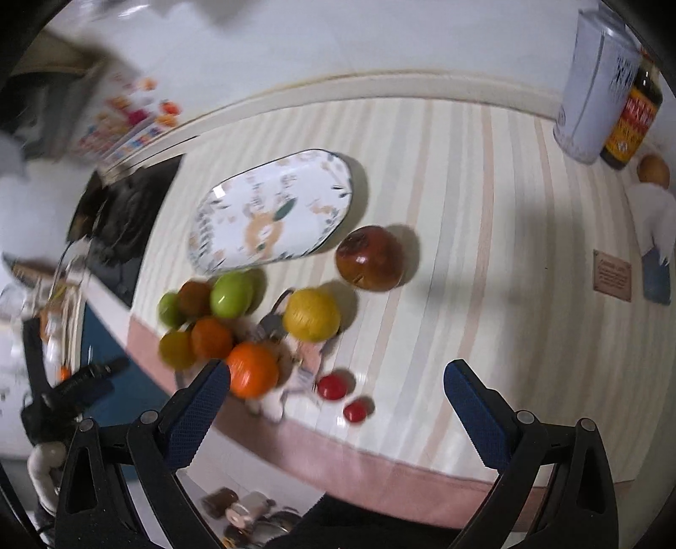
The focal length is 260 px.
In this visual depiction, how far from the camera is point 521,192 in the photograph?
9.30 inches

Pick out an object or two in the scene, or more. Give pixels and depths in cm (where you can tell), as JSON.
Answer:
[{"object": "oval patterned plate", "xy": [271, 211], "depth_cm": 34.7}, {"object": "sauce bottle", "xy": [634, 114]}, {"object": "dark red apple", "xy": [370, 257], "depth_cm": 22.8}, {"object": "small label", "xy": [613, 274]}, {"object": "spray can", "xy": [595, 85]}]

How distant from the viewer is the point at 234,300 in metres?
0.30

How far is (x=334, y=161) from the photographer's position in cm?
30.3

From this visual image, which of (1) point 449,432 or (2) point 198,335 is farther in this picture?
(2) point 198,335

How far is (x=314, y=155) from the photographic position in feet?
1.05

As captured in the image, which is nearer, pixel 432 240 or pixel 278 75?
pixel 432 240

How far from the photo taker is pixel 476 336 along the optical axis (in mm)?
231

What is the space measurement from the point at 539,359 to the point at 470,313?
9.4 cm

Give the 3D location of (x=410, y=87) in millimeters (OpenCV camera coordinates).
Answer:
(110, -301, 296)

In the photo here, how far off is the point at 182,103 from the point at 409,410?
71.2cm

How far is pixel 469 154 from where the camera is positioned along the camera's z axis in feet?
0.88

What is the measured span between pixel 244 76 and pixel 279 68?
0.07 metres

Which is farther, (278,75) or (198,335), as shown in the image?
(278,75)

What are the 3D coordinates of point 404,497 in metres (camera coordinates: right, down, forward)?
(0.076, 0.234, 0.214)

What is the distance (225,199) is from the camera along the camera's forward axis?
0.39 m

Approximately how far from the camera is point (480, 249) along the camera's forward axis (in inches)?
9.69

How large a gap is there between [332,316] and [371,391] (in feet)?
0.30
